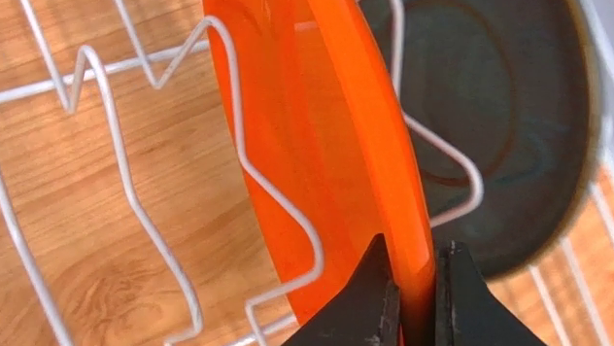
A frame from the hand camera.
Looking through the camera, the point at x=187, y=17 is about 276 millimeters away.
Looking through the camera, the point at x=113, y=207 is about 254 millimeters away.
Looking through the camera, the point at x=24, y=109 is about 254 millimeters away.
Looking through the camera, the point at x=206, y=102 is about 271 millimeters away.
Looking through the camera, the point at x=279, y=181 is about 212 millimeters away.
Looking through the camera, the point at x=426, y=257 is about 104 millimeters away.
